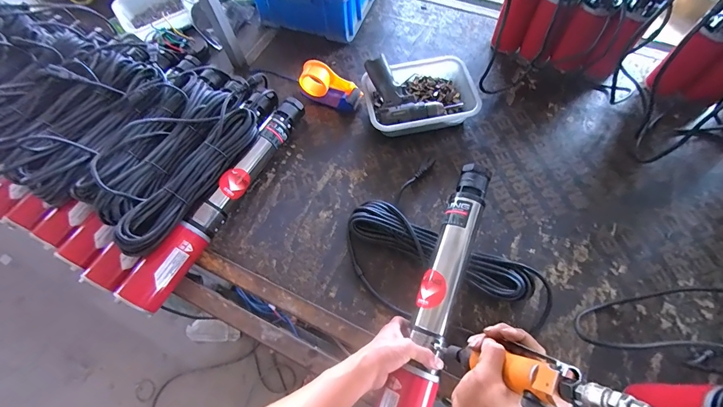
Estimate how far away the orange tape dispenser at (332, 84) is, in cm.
81.3
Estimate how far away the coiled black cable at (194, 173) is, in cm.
64.9
